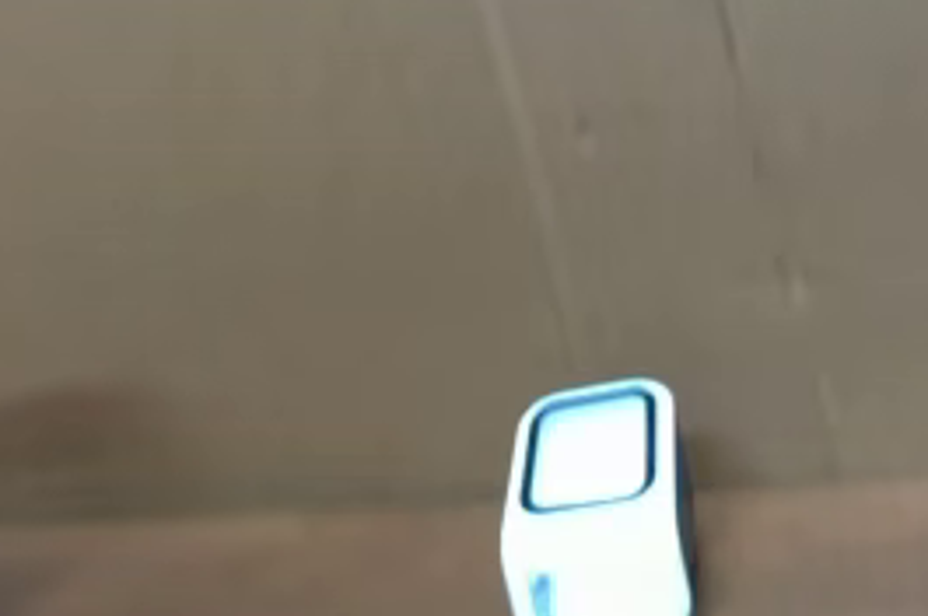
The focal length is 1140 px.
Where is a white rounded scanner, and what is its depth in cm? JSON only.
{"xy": [593, 544], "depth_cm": 55.0}
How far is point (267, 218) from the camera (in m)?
0.801
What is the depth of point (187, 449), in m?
0.891
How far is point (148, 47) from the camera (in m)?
0.814
